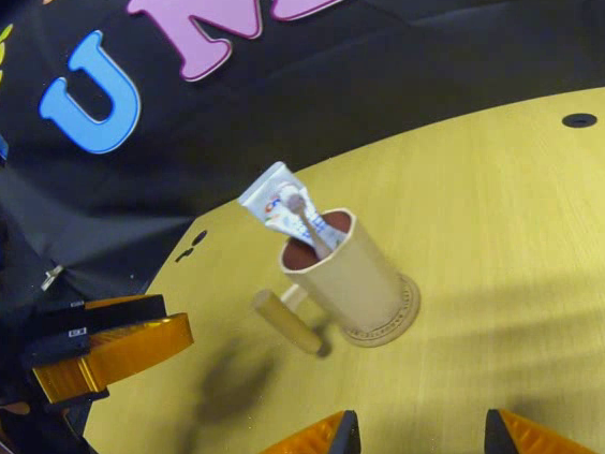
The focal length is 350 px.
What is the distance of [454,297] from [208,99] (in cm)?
58.3

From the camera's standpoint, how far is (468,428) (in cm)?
17.0

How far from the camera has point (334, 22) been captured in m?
0.452

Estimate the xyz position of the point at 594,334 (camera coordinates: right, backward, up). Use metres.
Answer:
(0.192, -0.159, -0.079)

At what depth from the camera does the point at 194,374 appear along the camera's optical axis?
42.0 cm

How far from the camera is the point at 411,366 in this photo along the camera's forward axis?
238mm

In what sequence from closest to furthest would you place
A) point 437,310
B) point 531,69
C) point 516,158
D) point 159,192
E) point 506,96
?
point 437,310 < point 516,158 < point 531,69 < point 506,96 < point 159,192

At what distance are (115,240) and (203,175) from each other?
41.1 centimetres

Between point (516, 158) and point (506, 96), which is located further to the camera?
point (506, 96)

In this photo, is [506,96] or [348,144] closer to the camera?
[506,96]

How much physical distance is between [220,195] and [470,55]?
64.3 cm

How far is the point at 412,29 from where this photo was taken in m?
0.433

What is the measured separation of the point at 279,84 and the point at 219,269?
379 millimetres

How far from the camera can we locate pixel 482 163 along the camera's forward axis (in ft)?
1.294

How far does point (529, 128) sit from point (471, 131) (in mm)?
96

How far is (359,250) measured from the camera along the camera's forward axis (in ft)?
0.843

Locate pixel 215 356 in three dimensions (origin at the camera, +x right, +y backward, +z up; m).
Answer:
(-0.125, -0.421, -0.186)

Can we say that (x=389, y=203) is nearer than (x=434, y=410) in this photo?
No

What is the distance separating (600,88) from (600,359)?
0.536 metres

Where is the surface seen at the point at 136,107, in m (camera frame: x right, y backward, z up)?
(-0.372, -0.640, 0.289)

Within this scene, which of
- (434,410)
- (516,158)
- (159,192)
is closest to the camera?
(434,410)

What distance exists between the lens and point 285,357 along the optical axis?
1.097 ft

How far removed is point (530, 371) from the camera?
6.79 inches
